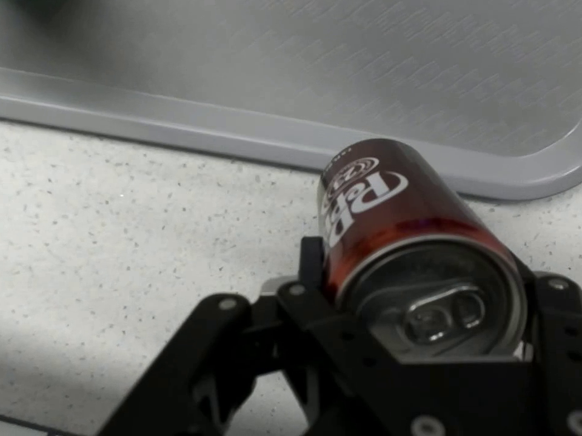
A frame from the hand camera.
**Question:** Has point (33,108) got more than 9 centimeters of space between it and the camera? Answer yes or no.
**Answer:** Yes.

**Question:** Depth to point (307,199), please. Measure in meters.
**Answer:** 0.254

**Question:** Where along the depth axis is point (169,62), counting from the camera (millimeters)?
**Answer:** 224

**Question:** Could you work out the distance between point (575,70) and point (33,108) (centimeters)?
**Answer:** 27.2

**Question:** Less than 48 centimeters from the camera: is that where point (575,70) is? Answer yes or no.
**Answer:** Yes.

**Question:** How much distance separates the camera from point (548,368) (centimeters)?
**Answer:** 7.9

